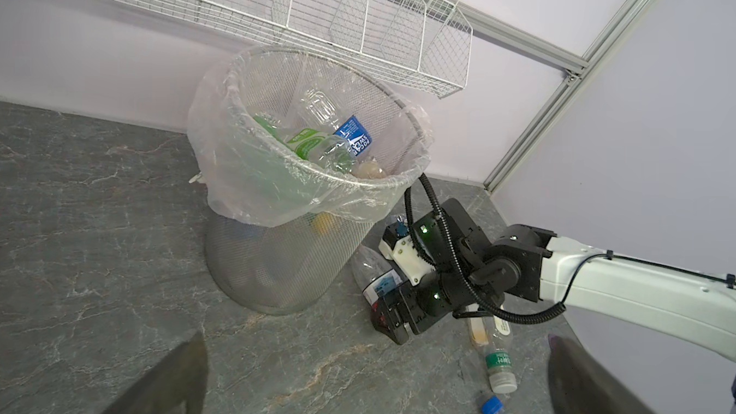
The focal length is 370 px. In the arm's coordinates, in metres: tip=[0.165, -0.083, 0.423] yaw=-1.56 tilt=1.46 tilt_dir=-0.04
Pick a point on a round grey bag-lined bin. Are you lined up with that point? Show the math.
Round grey bag-lined bin: at (265, 194)
Where the gripper would land if it went straight down: below the picture
Gap right in the picture ≈ -0.031 m
Gap up in the picture ≈ 0.233 m
Picture right, in the arm's axes = (cos(yaw), sin(yaw)) = (cos(-1.56), sin(-1.56)) = (0.011, -1.000)
Picture up, in the arm's axes = (-sin(yaw), cos(yaw)) = (1.000, 0.011)
Move = gap right * picture right + gap up * picture up = -0.031 * (0.011, -1.000) + 0.233 * (1.000, 0.011) = (0.233, 0.034) m
New position = tip + move = (0.165, -0.083) + (0.233, 0.034) = (0.398, -0.049) m
Distance to move = sqrt(0.233^2 + 0.034^2) = 0.235 m
Lined up (within 0.02 m)? 0.235 >= 0.02, so no
